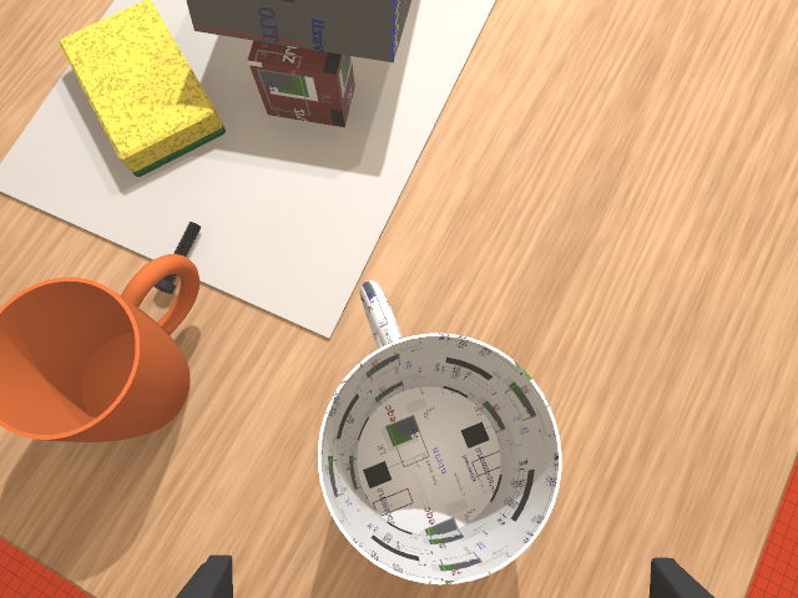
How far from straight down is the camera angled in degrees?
16°.
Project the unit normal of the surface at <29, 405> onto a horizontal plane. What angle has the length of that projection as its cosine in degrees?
2°.
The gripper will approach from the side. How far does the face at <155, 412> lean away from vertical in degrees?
4°.
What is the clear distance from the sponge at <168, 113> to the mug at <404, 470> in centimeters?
15.5 centimeters.
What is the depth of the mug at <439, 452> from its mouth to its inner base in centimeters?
10.2 centimeters.
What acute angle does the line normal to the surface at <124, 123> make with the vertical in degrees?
0°.
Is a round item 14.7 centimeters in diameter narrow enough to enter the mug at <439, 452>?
No.
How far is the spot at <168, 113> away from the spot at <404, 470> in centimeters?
25.4 centimeters.
